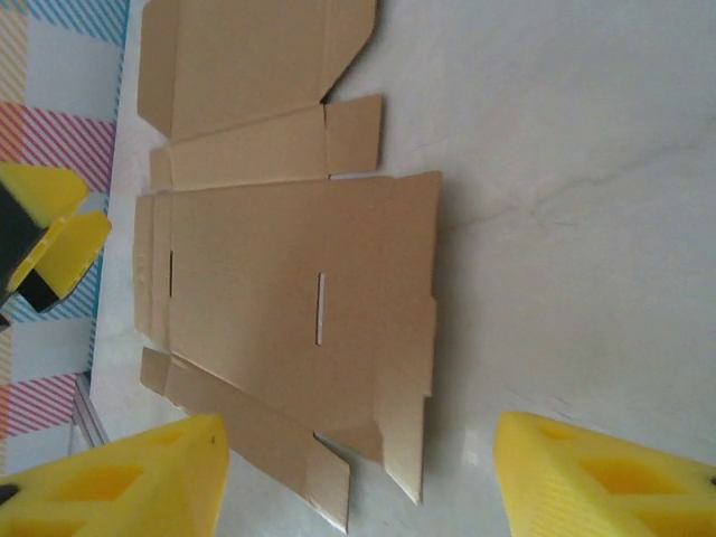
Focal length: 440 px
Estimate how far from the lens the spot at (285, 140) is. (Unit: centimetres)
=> 26.0
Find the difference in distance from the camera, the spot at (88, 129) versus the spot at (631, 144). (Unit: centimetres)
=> 38.1
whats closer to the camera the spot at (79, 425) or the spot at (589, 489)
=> spot at (589, 489)
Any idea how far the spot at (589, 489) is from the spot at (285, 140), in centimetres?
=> 23.8
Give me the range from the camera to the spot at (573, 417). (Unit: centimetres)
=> 14.8
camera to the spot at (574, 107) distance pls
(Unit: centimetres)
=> 14.6
